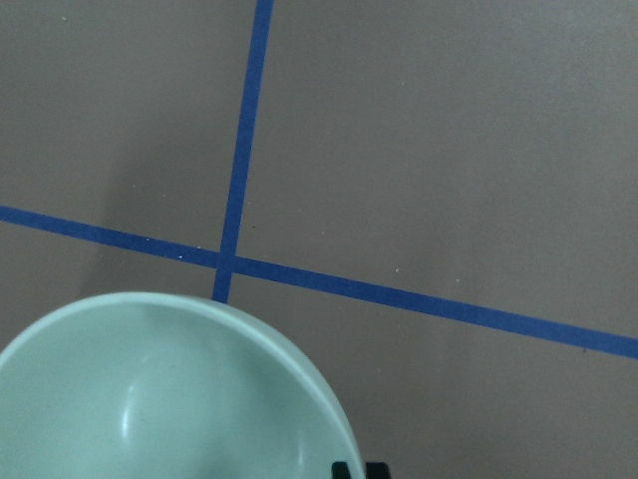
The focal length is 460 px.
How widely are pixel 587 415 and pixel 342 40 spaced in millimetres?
242

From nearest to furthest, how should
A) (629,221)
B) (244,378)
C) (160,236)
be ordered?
(244,378), (629,221), (160,236)

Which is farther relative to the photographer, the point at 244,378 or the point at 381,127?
the point at 381,127

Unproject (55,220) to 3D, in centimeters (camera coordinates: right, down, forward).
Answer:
(-17.0, -1.1, 29.5)

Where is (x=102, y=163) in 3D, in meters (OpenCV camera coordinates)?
(-0.136, -0.047, 0.289)

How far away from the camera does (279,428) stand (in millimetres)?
208

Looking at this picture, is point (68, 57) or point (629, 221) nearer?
point (629, 221)

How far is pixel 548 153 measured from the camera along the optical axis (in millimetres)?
241

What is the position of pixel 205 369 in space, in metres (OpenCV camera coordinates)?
(-0.051, 0.060, 0.208)

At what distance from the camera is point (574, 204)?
240 mm

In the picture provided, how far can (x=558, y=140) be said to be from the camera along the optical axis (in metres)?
0.24

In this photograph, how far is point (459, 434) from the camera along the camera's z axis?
251mm

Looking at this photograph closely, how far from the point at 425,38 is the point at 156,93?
162 millimetres

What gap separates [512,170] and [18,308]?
31.7 centimetres

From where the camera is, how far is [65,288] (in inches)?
11.60

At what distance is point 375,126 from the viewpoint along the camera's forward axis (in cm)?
25.8

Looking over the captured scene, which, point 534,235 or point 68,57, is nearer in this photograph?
point 534,235

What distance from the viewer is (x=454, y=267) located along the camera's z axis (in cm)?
25.1

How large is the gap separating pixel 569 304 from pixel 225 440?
7.30 inches

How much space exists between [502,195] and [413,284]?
0.223ft

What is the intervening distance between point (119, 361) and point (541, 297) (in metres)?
0.21

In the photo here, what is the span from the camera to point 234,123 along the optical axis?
27.2 cm

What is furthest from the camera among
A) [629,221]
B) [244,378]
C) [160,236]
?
[160,236]
